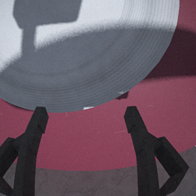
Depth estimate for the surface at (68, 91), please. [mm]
Maybe 117 millimetres.
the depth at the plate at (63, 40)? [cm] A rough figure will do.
Close to 9 centimetres.
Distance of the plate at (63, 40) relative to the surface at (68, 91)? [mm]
Looks like 53 millimetres.
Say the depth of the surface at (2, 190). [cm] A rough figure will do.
Looks like 4 centimetres.
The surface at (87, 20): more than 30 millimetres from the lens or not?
Yes
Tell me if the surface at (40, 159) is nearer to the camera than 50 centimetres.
Yes
